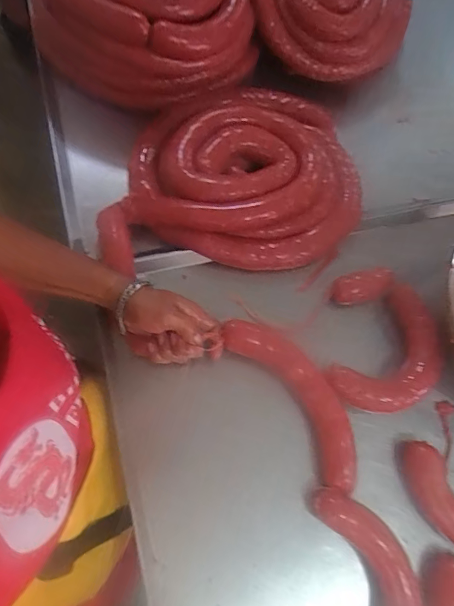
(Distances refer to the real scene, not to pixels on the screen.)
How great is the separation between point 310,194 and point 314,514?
1.311ft

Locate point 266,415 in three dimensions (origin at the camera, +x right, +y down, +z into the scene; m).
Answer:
(0.048, 0.136, 0.507)

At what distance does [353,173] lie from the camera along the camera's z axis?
63.4 cm

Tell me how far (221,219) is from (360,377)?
266 mm

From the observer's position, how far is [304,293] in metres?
0.578

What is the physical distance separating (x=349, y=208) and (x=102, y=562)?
55.8 centimetres

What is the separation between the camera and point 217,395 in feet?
1.703

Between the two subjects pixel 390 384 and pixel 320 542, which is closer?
pixel 320 542

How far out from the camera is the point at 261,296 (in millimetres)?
571

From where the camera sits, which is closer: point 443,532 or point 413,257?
point 443,532

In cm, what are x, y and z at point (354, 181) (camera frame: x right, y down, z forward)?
(19.3, -18.3, 63.2)

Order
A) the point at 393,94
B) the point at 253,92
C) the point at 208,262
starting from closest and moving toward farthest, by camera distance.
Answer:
the point at 208,262, the point at 253,92, the point at 393,94

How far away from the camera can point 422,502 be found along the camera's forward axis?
1.634 feet

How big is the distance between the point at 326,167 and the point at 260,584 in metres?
0.541

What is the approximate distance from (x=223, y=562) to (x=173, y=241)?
0.389 metres

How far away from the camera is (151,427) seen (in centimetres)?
51.4

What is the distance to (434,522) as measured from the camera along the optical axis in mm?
490

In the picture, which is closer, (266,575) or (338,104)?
(266,575)

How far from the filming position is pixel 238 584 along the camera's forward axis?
454 millimetres

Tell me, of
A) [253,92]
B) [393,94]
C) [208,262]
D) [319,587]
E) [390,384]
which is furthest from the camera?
[393,94]

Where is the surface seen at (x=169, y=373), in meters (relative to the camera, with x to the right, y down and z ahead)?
(-0.072, 0.088, 0.525)

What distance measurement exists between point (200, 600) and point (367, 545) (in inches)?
7.45

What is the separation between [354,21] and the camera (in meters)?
0.597
